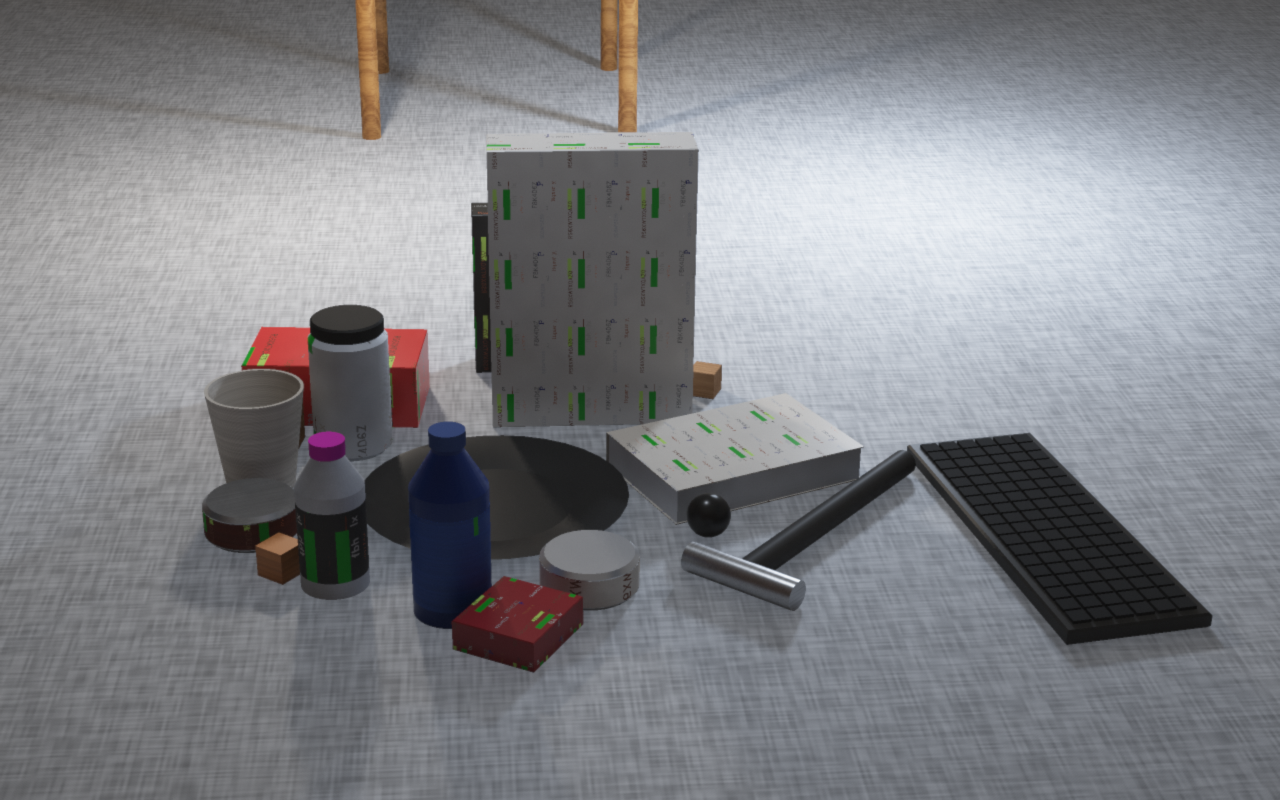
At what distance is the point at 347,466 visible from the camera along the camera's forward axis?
1.578 metres

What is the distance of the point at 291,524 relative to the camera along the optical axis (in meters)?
1.686

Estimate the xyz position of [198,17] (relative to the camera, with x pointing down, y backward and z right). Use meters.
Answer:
(-0.703, -3.510, -0.812)

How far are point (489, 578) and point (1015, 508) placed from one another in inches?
19.57

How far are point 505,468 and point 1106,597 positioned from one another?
0.576m

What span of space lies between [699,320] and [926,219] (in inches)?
18.78

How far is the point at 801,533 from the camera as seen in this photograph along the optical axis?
1.672 m

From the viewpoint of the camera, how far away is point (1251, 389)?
2022mm

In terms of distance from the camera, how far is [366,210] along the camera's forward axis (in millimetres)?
2524

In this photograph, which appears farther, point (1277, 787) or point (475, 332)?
point (475, 332)

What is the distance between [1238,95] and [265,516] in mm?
2020

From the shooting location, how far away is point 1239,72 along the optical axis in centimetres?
322.8

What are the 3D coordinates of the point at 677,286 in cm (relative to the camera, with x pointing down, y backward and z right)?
(-11.1, -186.7, 3.7)

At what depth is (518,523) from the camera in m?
1.722

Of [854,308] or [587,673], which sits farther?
[854,308]

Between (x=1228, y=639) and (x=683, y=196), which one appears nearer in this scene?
(x=1228, y=639)

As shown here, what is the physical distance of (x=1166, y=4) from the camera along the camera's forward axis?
3.695 metres
